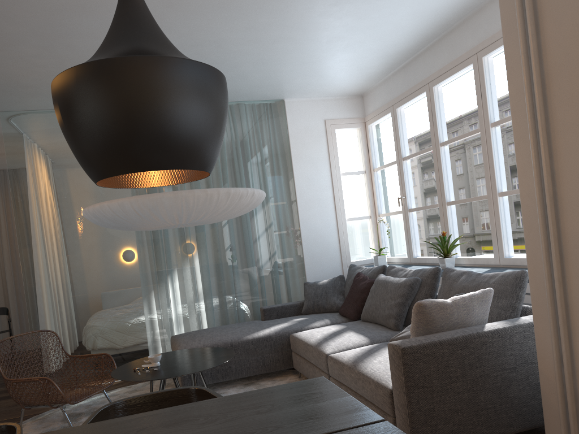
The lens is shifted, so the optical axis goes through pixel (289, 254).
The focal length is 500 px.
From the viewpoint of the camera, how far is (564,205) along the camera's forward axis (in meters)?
2.06

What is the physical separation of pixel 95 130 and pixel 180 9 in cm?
257

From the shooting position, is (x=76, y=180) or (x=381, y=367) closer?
(x=381, y=367)

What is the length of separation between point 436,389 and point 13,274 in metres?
7.09

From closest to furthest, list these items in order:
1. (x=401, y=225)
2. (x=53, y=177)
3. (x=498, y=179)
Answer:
(x=53, y=177) < (x=498, y=179) < (x=401, y=225)

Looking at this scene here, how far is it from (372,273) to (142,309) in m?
2.38

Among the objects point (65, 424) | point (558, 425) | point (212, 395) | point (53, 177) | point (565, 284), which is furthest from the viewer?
point (53, 177)

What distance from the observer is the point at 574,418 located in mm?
2111

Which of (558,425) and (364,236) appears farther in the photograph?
(364,236)

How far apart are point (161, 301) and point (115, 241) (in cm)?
77

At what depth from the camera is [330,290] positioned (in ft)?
16.8

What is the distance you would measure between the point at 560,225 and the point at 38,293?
4.60m

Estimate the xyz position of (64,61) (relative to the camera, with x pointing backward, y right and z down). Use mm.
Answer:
(-3838, -1725, -1480)

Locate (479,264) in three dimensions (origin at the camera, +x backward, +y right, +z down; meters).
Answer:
(-4.14, 1.58, 0.08)

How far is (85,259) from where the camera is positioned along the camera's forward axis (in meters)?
5.02

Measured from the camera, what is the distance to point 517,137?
2.27 m

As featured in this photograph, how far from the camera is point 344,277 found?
5210 millimetres

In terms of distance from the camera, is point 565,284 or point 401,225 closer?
point 565,284

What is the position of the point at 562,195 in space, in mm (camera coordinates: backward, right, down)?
(-2059, 1126, -244)

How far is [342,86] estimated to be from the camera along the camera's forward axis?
5386 mm

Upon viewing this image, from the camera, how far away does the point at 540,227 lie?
2150 mm

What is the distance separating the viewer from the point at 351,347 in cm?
355

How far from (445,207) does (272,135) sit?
2.10m
